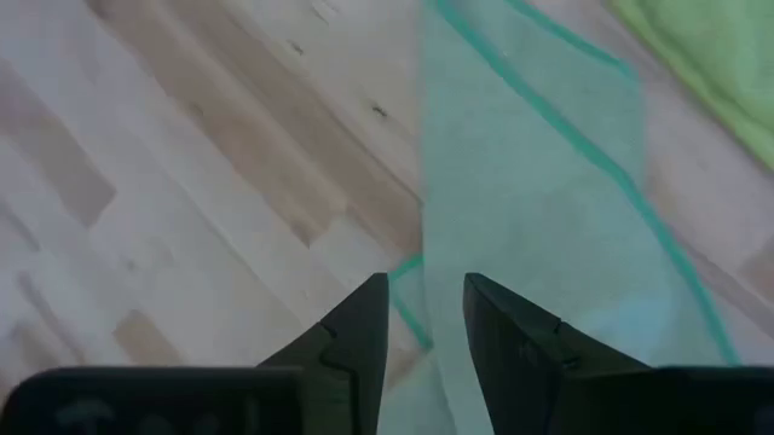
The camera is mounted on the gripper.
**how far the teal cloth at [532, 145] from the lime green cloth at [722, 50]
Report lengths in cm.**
10.6 centimetres

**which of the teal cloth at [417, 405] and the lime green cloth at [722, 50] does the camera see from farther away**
the teal cloth

